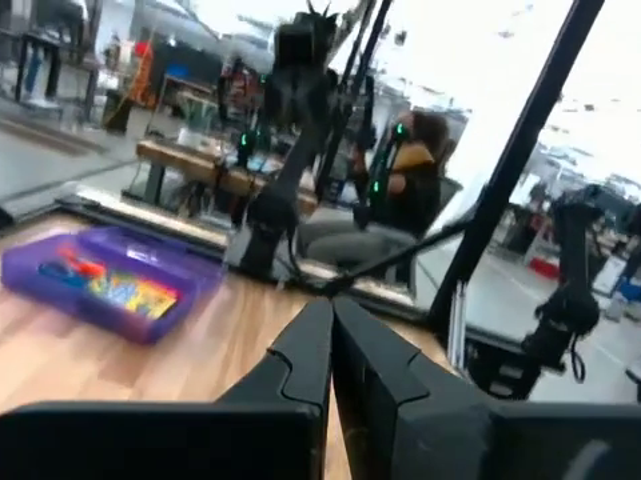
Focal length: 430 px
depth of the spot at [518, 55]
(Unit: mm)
From the viewpoint of this photo, the spot at [518, 55] is 4821 millimetres away.
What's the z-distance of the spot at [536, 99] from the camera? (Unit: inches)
The camera is separated from the spot at [536, 99] by 28.9 inches.
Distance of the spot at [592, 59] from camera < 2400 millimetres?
nope
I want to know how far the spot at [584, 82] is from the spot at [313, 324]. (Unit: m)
The distance of the spot at [584, 82] from the spot at [313, 324] is about 5.272 metres.
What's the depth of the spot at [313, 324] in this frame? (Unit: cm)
From the viewpoint of this photo, the spot at [313, 324] is 8.5 centimetres away.
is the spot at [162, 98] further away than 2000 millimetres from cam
yep
